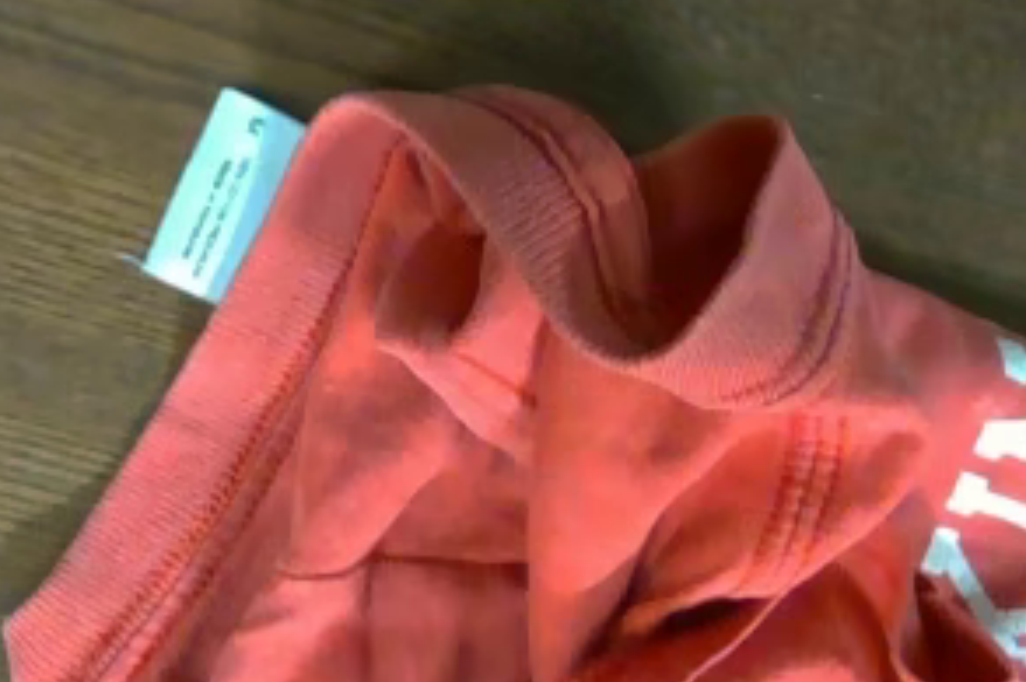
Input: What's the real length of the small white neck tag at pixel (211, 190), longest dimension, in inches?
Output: 1.4
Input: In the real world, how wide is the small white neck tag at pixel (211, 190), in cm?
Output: 1.6
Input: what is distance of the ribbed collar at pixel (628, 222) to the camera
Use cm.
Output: 16.3
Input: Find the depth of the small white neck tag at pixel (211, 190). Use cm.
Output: 19.2
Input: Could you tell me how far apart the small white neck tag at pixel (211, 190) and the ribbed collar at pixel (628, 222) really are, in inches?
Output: 2.8
